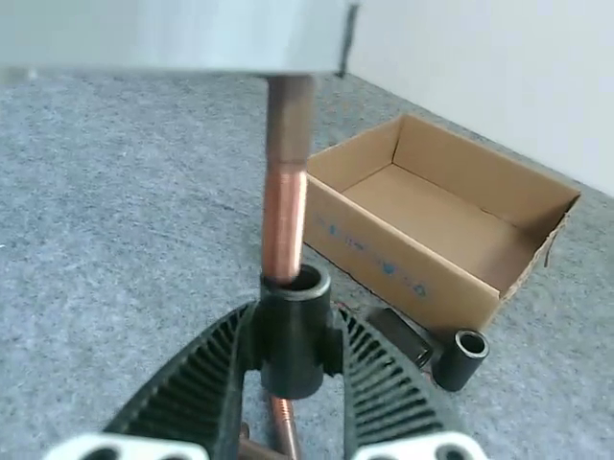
Please tell me the depth of the bolt shaft at (286, 220) as seen from the camera. Use meters.
0.106 m

From this vantage point, how far off is the box at (384, 264)? Use meters.
0.256 m

From this vantage point, how far off is the black sleeve at (292, 334)? Use meters.
0.111 m

Depth to the point at (384, 97), please. Use meters.
0.523 m

What's the distance to the point at (86, 207) from the camera position? Use meters.
0.306 m

Could you estimate how far the point at (247, 209) is from the camera? Use meters.
0.327 m

